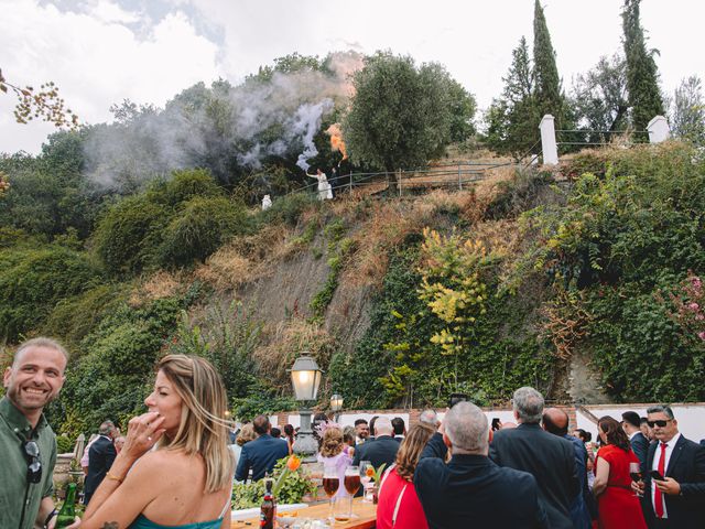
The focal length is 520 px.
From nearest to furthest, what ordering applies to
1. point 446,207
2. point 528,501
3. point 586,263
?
point 528,501 → point 586,263 → point 446,207

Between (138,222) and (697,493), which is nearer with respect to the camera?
(697,493)

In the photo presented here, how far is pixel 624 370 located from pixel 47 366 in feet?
32.0

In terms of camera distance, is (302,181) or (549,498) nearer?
(549,498)

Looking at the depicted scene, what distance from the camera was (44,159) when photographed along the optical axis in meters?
42.0

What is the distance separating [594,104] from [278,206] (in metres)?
21.6

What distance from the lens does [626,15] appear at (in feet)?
86.5

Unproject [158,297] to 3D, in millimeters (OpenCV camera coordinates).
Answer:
(-7638, 1277, 20297)

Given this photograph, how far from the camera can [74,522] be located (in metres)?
2.10

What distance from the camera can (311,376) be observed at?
6402mm

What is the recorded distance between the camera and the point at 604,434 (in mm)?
4715

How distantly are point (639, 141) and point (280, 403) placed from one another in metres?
14.1

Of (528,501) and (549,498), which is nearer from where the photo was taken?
(528,501)

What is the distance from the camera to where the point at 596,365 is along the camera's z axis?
33.3ft

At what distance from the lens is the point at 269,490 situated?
3.10 metres

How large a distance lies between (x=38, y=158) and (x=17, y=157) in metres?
2.58

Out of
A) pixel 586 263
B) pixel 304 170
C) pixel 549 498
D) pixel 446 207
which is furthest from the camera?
pixel 304 170

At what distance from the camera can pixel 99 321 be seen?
69.3ft

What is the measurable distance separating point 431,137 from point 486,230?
778cm

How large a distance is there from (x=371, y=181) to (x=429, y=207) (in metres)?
10.4

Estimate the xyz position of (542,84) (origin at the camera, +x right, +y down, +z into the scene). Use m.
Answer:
(9.48, -8.99, 25.78)

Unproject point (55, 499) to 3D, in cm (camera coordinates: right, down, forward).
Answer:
(-595, 471, 1035)

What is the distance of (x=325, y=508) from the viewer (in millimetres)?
3979
